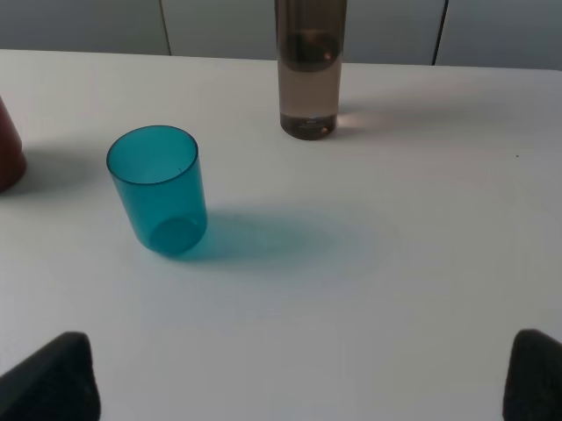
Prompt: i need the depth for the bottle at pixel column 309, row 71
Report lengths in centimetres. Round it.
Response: 51 centimetres.

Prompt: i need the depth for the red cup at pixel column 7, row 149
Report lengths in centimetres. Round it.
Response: 50 centimetres.

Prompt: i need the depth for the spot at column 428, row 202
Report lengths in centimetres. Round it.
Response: 51 centimetres.

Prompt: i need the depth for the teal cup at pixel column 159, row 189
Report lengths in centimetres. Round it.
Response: 40 centimetres.

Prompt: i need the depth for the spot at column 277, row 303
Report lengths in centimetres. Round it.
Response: 43 centimetres.

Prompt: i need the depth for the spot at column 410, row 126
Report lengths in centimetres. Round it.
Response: 59 centimetres.

